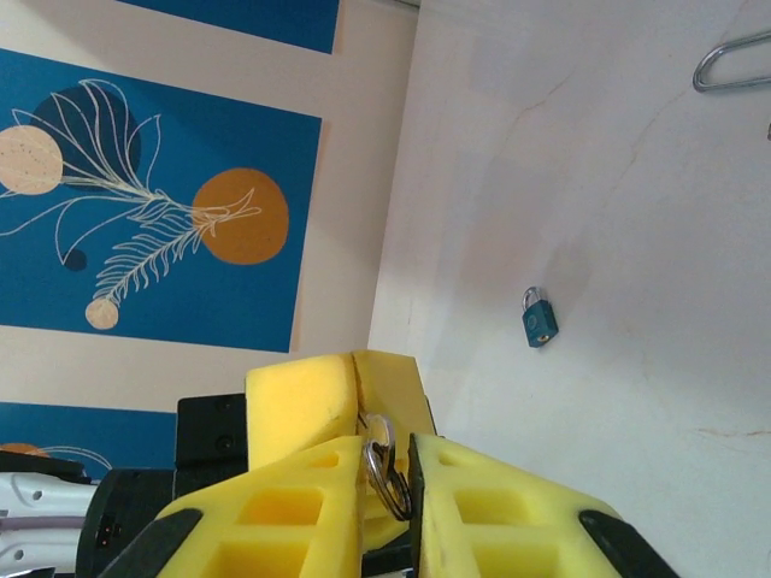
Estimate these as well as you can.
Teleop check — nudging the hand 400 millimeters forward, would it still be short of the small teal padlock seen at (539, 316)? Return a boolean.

False

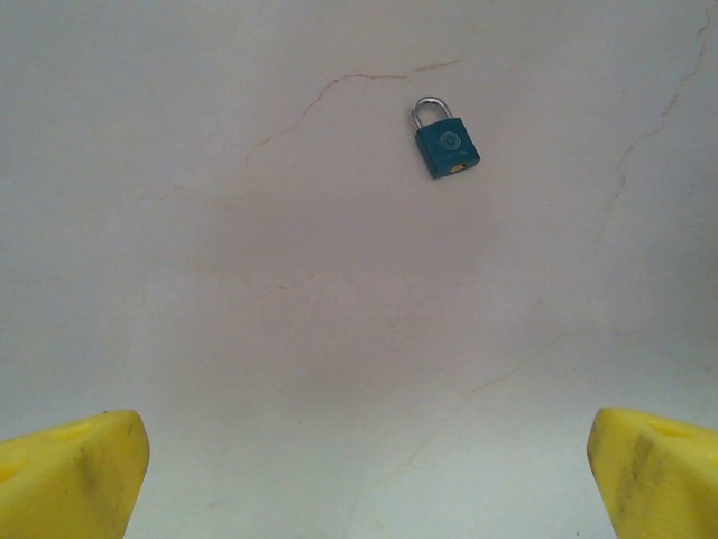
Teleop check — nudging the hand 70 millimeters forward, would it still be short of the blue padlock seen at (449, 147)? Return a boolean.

True

